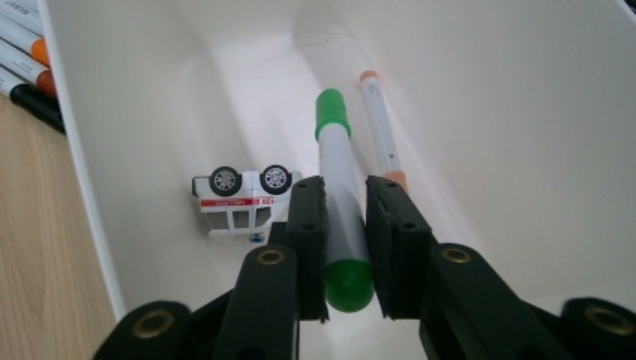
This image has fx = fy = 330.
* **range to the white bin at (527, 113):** 16.7 centimetres
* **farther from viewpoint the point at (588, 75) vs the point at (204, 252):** the point at (204, 252)
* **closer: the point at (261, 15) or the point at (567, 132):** the point at (567, 132)
